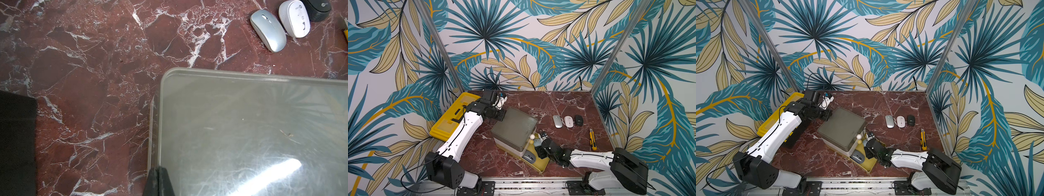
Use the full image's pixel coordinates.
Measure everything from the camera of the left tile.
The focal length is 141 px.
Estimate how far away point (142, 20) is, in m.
0.342
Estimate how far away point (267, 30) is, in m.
0.346
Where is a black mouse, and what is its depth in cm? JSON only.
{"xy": [315, 3], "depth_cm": 36.8}
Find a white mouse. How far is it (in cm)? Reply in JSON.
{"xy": [294, 18], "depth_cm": 35.5}
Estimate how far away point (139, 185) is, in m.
0.290
